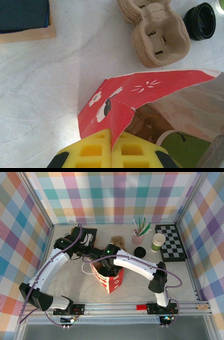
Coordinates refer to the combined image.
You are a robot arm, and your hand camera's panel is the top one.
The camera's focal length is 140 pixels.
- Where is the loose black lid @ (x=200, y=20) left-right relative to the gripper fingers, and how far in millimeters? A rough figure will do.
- Right: 246 mm.
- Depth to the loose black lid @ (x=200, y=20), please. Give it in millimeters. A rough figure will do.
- Approx. 370 mm.
